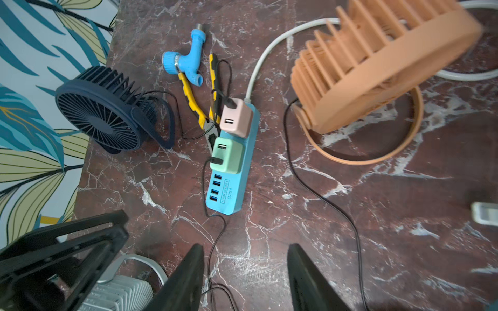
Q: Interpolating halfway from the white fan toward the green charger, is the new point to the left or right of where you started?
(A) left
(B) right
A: B
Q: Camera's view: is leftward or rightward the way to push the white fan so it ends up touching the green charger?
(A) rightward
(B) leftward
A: A
